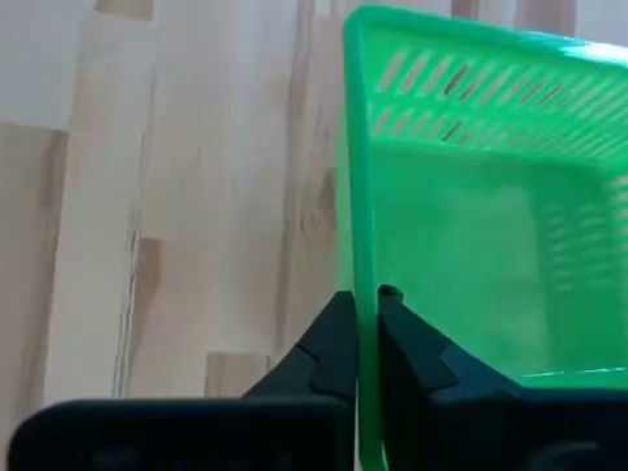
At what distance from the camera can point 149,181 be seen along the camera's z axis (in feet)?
0.81

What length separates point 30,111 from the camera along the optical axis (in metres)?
0.24

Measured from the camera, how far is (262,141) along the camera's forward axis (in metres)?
0.26

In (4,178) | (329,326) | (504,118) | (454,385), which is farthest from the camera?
(4,178)

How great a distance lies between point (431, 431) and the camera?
0.193ft

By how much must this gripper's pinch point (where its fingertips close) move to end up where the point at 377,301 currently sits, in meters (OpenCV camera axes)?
(0.003, -0.004, -0.012)

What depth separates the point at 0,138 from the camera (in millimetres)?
237

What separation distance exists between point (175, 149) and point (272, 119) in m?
0.06

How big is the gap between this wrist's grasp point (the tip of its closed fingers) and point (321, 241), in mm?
152

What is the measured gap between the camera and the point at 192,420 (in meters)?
0.04

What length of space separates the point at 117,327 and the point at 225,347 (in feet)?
0.21

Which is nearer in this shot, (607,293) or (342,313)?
(342,313)

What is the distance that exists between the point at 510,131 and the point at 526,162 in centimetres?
3.3

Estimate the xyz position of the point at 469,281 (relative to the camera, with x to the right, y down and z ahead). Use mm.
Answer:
(72, 22, 195)

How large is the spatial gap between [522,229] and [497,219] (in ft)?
0.05

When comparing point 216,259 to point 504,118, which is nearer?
point 504,118

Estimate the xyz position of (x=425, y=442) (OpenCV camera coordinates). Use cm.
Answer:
(1.6, 3.0, 6.2)

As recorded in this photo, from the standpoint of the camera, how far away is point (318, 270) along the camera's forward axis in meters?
0.26

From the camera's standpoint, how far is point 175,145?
0.818 feet

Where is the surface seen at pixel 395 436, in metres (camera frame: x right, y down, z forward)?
(0.015, 0.036, 0.076)

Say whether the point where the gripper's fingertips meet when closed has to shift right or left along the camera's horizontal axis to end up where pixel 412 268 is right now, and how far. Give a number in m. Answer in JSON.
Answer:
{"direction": "right", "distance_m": 0.032}

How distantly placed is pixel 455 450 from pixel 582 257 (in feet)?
0.66

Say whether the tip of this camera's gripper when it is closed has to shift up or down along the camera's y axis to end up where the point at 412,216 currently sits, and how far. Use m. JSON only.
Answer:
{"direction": "up", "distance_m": 0.027}

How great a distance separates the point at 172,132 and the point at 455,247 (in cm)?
17.1

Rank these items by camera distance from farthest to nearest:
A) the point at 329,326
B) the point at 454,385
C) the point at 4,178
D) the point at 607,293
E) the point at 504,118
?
1. the point at 4,178
2. the point at 607,293
3. the point at 504,118
4. the point at 329,326
5. the point at 454,385

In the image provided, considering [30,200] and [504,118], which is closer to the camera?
[504,118]

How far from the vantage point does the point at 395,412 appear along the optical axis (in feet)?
0.25
